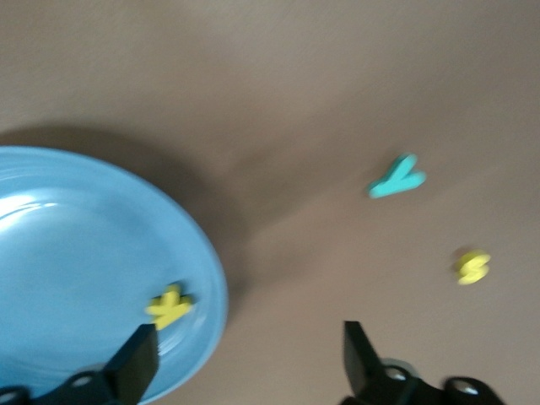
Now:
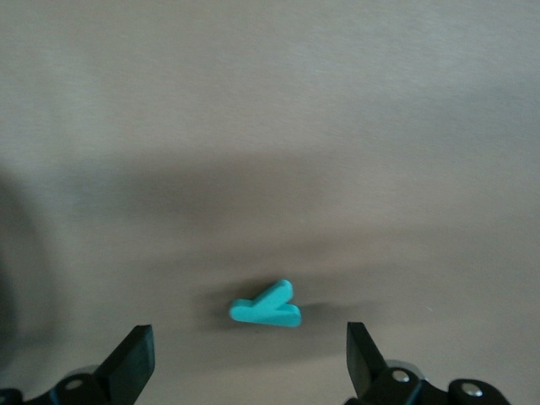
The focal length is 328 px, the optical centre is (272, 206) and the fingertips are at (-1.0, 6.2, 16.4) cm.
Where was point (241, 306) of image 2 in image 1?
[379, 184]
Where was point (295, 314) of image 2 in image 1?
[419, 176]
